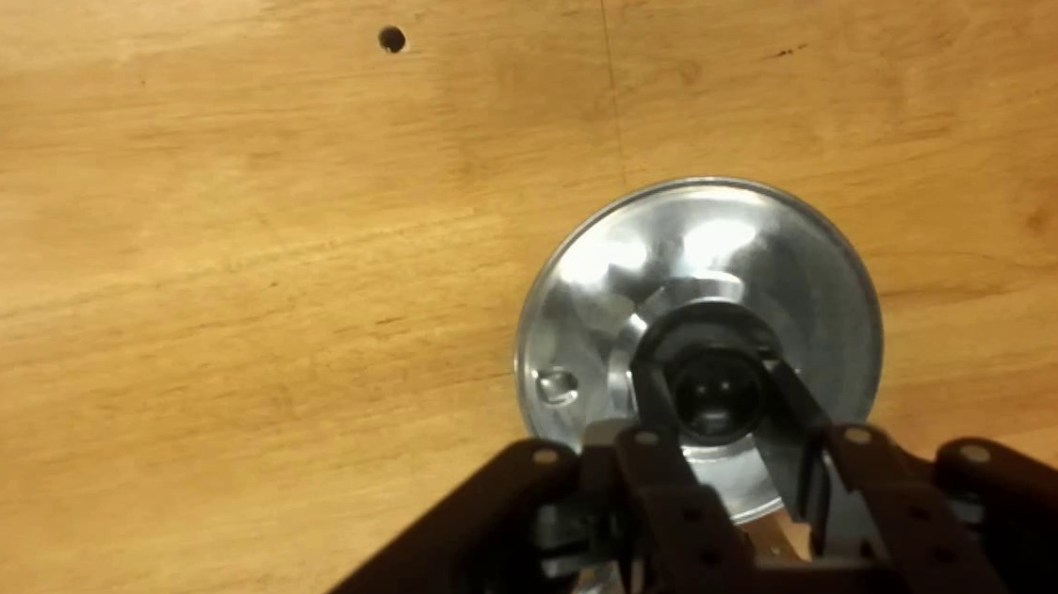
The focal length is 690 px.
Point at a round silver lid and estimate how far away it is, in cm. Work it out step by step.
Position in the image: (708, 238)
Opposite edges: (519, 324), (873, 289)
Size in the image = sqrt((873 - 519)^2 + (324 - 289)^2) = 356 px
True size ≈ 9.3 cm
Depth = focal length * true size / size in the image = 690 * 9.3 / 356 = 18.0 cm
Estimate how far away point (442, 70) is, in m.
0.262
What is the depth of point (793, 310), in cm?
18.0
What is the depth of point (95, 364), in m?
0.287
